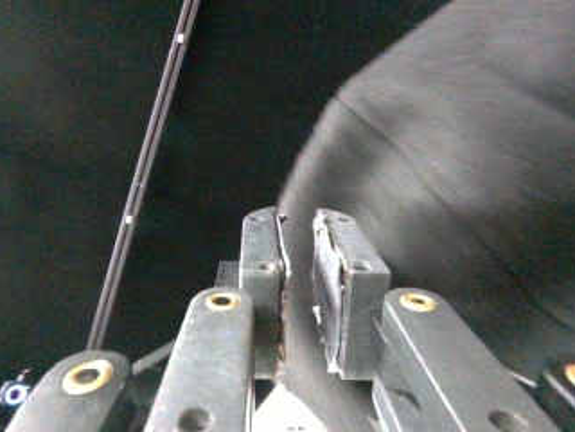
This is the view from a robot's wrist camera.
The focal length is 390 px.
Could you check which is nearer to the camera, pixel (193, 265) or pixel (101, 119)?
Pixel (101, 119)
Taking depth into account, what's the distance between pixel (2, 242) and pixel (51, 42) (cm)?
56.4 centimeters
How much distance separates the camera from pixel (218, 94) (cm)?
110.3 centimeters
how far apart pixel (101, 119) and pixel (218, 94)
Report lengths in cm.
33.0 centimeters
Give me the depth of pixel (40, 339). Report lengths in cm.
113.7 centimeters
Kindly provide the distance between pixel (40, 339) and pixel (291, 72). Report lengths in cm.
110.2 centimeters
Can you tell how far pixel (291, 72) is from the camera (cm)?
114.1 centimeters
